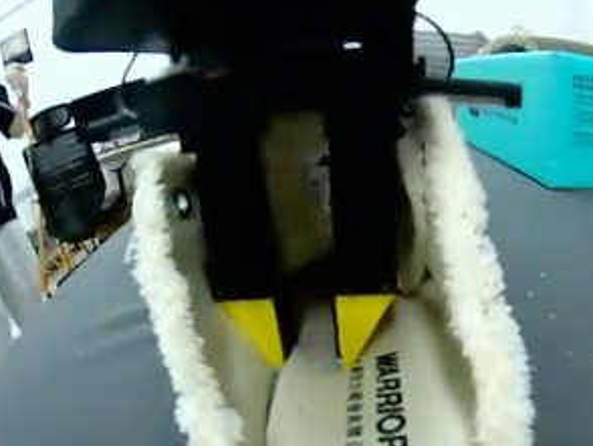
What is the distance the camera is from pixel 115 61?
304.0cm

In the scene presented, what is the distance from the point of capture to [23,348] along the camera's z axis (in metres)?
0.245

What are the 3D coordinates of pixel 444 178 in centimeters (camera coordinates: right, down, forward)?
(3.9, -1.3, 11.1)

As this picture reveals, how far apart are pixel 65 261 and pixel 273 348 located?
287.2cm

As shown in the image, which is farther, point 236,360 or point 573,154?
point 573,154

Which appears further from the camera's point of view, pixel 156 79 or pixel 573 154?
pixel 573 154

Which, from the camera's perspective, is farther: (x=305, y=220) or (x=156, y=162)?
(x=305, y=220)

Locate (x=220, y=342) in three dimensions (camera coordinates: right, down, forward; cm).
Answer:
(-2.5, 3.6, 12.9)

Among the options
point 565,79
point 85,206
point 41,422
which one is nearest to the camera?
point 41,422

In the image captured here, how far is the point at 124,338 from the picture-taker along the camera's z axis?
8.99 inches

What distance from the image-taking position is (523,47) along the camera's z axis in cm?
154.3

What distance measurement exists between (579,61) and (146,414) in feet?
1.467

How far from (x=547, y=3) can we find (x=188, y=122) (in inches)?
151.13

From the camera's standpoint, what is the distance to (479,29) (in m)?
2.927

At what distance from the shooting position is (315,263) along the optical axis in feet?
0.531

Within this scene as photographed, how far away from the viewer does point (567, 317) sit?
0.565 feet

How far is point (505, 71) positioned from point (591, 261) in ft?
1.043

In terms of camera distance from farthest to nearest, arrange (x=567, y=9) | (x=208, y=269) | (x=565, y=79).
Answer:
(x=567, y=9), (x=565, y=79), (x=208, y=269)

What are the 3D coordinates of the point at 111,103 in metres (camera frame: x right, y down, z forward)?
(-1.374, -0.945, 2.867)

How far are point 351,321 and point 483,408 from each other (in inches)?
2.61

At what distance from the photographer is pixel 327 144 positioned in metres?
0.125

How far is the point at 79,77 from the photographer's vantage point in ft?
9.958

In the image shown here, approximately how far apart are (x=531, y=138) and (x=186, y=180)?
404 mm
